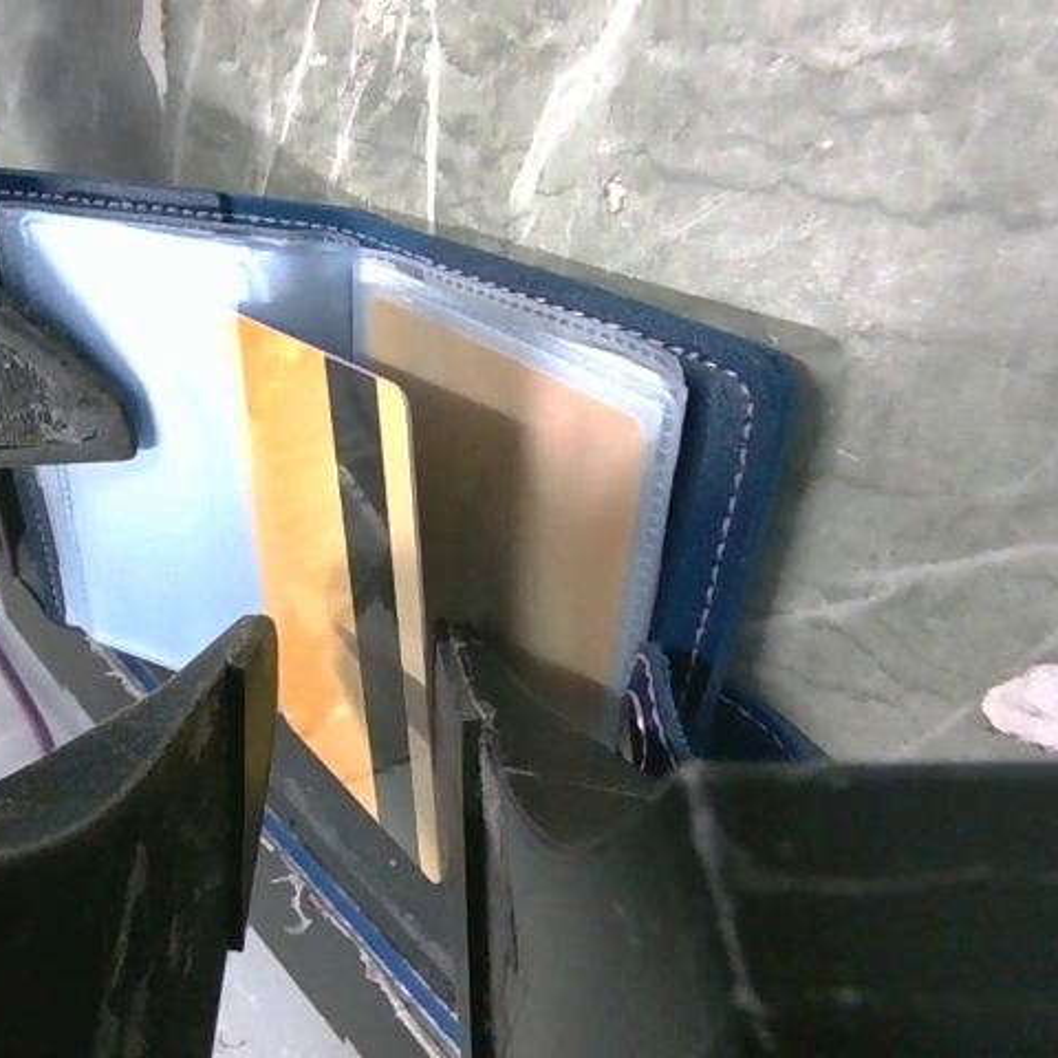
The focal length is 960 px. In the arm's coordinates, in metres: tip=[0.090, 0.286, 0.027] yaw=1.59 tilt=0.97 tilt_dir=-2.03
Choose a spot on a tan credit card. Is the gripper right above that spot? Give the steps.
Tan credit card: pixel (331, 439)
Where the gripper would land: (373, 636)
Error right in the image ≈ -0.008 m
Error up in the image ≈ 0.031 m
Image right, in the arm's axes = (cos(yaw), sin(yaw)) = (cos(1.59), sin(1.59)) = (-0.019, 1.000)
Image up, in the arm's axes = (-sin(yaw), cos(yaw)) = (-1.000, -0.019)
Move = error right × image right + error up × image up = -0.008 × (-0.019, 1.000) + 0.031 × (-1.000, -0.019) = (-0.031, -0.009) m
Target = tip + move = (0.090, 0.286) + (-0.031, -0.009) = (0.059, 0.277) m
Length of the move = √((-0.031)² + (-0.009)²) = 0.032 m
Lined up (within 0.02 m)? 0.032 ≥ 0.02, so no
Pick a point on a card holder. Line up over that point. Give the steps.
Card holder: pixel (735, 373)
Where the gripper would land: (373, 636)
Error right in the image ≈ 0.047 m
Error up in the image ≈ 0.053 m
Image right, in the arm's axes = (cos(yaw), sin(yaw)) = (cos(1.59), sin(1.59)) = (-0.019, 1.000)
Image up, in the arm's axes = (-sin(yaw), cos(yaw)) = (-1.000, -0.019)
Move = error right × image right + error up × image up = 0.047 × (-0.019, 1.000) + 0.053 × (-1.000, -0.019) = (-0.054, 0.046) m
Target = tip + move = (0.090, 0.286) + (-0.054, 0.046) = (0.036, 0.332) m
Length of the move = √((-0.054)² + 0.046²) = 0.071 m
Already lined up (within 0.02 m)? 0.071 ≥ 0.02, so no
